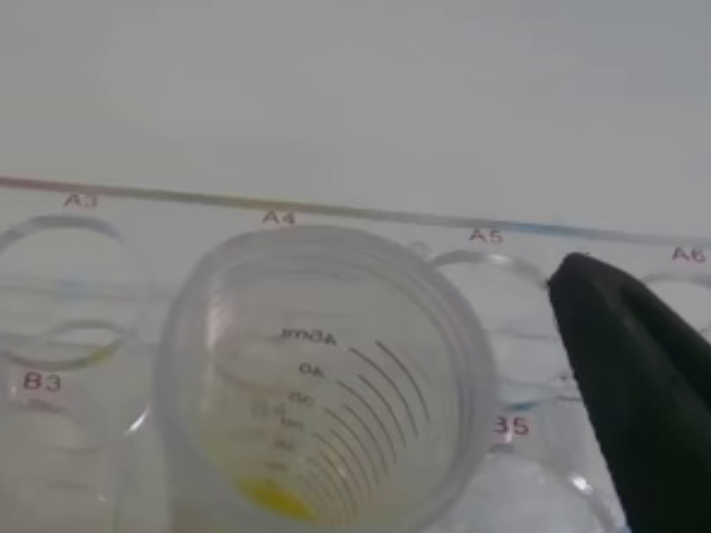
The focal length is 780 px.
(1) How big is the depth gap between point (181,37) and point (618,469)?
Solution: 15.4 cm
(2) checking depth order, point (150,493) or point (640,75) nearer the camera?
Solution: point (150,493)
(3) distance camera point (704,313)
Solution: 23.8 cm
